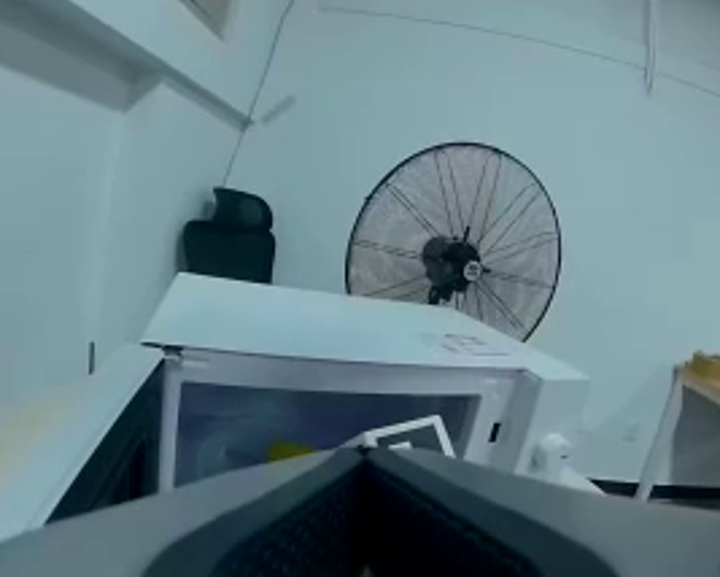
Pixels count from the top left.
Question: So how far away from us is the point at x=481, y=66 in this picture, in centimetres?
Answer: 163.0 centimetres

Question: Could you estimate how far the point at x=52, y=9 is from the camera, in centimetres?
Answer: 65.9 centimetres

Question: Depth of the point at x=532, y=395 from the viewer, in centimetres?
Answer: 38.4 centimetres

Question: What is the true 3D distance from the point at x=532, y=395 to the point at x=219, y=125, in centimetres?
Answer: 151.0 centimetres

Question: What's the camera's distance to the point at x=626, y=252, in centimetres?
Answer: 169.3 centimetres

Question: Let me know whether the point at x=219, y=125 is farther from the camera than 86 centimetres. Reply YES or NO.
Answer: YES

